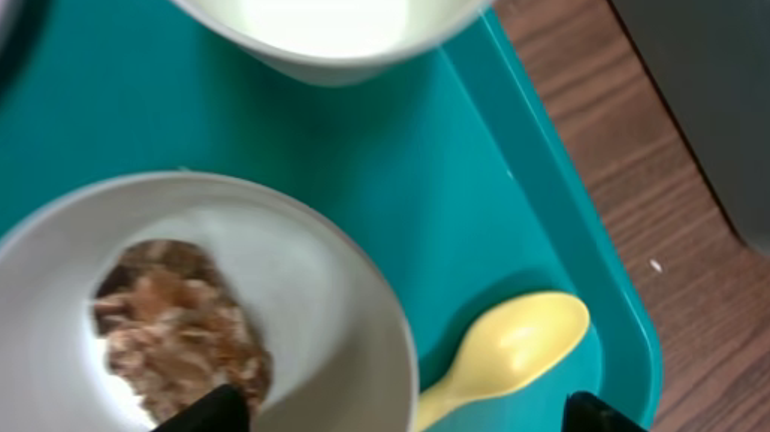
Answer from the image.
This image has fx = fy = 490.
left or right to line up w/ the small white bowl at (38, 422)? Left
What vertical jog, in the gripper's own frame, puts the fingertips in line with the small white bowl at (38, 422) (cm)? Down: 3.4 cm
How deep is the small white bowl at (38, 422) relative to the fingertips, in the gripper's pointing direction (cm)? 2.8 cm
